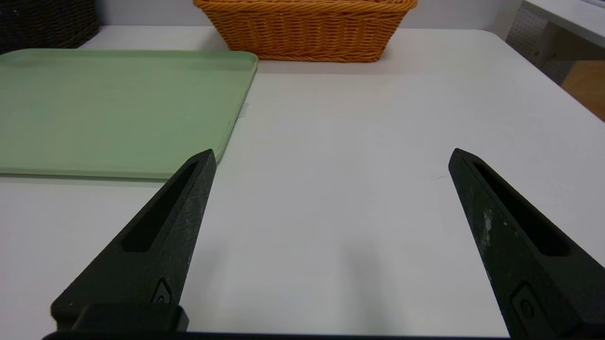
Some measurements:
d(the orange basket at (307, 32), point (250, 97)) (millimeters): 129
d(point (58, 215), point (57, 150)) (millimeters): 93
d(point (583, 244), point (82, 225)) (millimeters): 368
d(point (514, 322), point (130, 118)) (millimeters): 373
